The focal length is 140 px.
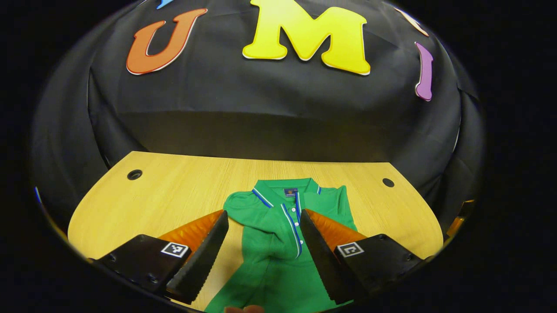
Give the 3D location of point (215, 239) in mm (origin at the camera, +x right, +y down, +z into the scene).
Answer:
(-52, 78, 91)

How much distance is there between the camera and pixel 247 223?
0.845 feet

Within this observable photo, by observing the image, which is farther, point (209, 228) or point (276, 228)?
point (276, 228)

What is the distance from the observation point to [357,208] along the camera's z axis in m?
0.311

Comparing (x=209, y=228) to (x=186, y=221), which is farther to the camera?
(x=186, y=221)

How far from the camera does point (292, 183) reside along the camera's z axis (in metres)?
0.388

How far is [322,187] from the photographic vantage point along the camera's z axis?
38.5cm

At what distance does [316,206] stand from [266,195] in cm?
12.8

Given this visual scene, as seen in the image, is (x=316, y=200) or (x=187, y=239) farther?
(x=316, y=200)

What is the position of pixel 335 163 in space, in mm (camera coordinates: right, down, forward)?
(226, 22, 507)

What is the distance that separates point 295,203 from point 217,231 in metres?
0.245

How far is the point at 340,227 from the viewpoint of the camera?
0.336ft

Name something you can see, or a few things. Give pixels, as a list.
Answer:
- counter (174, 191)

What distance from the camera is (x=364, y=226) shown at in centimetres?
25.8

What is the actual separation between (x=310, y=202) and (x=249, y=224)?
6.36 inches

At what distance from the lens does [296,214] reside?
0.287 meters

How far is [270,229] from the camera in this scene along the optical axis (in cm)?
24.7

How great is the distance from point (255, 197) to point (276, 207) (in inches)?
2.43
